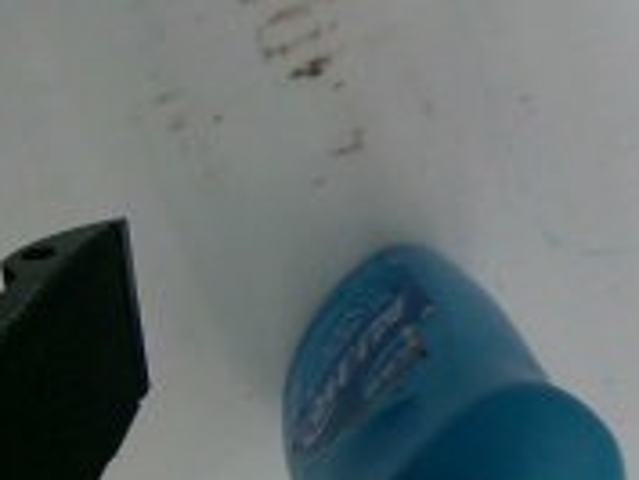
1. Camera distance of the surface at 27,442?
(A) 13.5cm
(B) 8.0cm
(C) 4.7cm
(D) 2.8cm
(B)
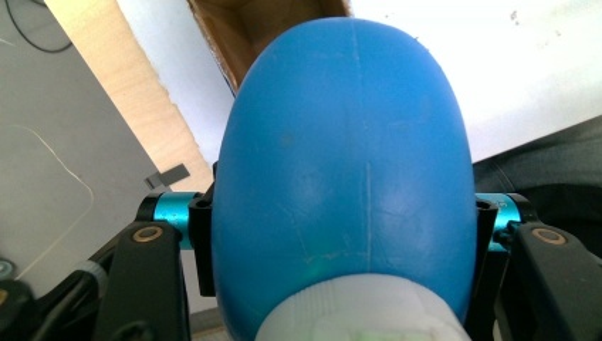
2. Camera distance of the surface at 247,306?
(A) 6.9cm
(B) 3.1cm
(C) 1.4cm
(D) 15.0cm
(A)
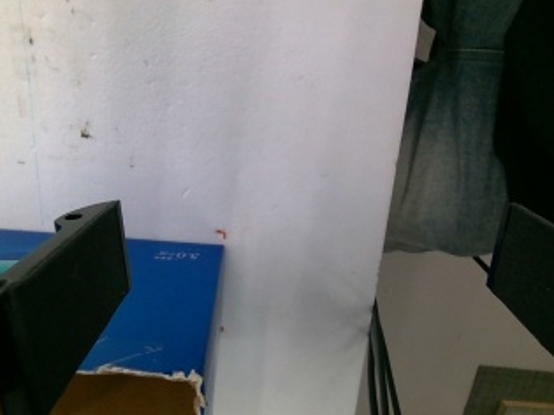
3. Camera distance of the surface at 134,220?
(A) 32.5cm
(B) 10.5cm
(C) 18.5cm
(A)
